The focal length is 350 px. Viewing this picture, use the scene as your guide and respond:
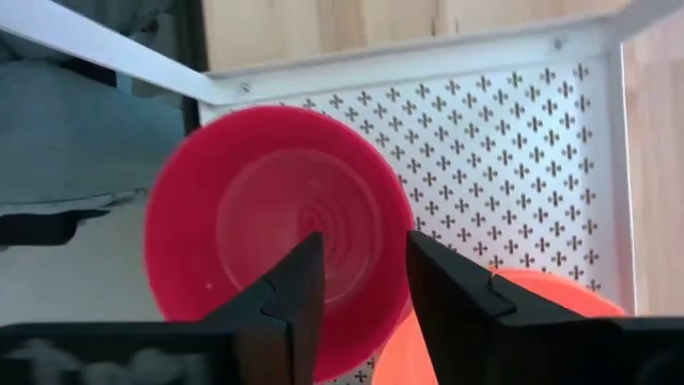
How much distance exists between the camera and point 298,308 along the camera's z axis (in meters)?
0.06

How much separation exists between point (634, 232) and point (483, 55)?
120 millimetres

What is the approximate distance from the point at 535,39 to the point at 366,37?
8.8cm

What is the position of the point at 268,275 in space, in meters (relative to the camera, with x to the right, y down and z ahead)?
(-0.015, 0.018, 0.075)

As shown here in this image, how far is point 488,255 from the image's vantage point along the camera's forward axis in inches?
7.36

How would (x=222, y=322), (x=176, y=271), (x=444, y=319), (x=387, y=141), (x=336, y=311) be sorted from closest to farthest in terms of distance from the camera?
(x=222, y=322) < (x=444, y=319) < (x=176, y=271) < (x=336, y=311) < (x=387, y=141)

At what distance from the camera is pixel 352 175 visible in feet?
0.55

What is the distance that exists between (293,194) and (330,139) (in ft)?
0.12

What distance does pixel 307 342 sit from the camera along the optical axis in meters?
0.07

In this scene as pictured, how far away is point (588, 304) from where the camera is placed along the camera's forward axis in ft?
0.48

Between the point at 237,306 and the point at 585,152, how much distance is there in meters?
0.19

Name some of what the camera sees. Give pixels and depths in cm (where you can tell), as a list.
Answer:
- orange bowl [405, 358]
- white perforated rack [513, 150]: 18.2 cm

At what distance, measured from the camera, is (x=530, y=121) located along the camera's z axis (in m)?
0.18

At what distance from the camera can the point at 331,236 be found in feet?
0.58

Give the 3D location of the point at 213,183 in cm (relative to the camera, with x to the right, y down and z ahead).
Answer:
(-5.9, -0.3, 16.1)

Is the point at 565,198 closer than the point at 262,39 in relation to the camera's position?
Yes

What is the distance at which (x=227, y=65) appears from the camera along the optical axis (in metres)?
0.21

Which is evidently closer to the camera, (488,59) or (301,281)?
(301,281)
